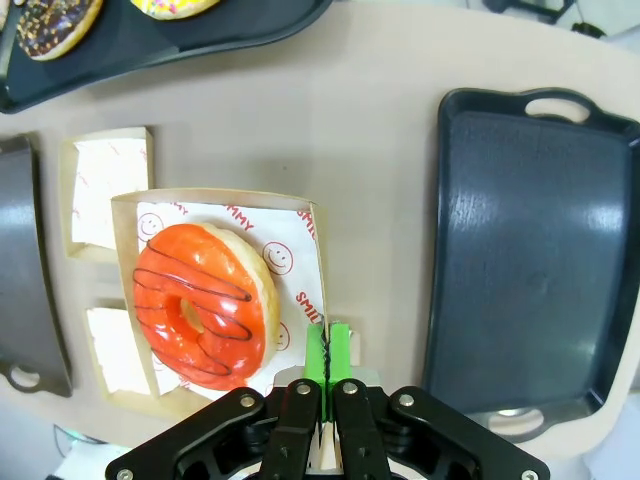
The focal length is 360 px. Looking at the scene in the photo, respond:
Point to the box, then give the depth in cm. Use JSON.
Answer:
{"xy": [216, 196], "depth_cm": 14.9}

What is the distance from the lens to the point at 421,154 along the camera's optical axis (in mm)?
337

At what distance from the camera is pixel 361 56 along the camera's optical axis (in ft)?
1.059

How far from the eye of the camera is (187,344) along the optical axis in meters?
0.156

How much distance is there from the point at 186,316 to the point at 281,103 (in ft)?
0.820

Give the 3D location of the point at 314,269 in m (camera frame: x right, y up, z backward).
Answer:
(-0.004, -0.009, -0.152)

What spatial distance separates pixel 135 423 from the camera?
0.443 m

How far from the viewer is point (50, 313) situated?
0.397m

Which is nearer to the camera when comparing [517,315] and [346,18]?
[346,18]

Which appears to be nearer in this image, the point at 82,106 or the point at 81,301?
the point at 82,106

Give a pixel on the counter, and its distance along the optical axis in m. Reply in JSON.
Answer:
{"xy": [380, 151], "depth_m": 0.341}

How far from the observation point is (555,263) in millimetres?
350

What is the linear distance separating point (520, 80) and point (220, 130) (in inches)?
12.44

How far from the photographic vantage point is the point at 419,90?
0.325 metres

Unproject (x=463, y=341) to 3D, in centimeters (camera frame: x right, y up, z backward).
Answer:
(15.4, -10.4, -37.5)

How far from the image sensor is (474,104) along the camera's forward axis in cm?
31.8

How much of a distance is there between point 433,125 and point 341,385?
0.970ft

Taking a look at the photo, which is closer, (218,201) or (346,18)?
(218,201)

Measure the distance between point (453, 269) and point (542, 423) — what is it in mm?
258
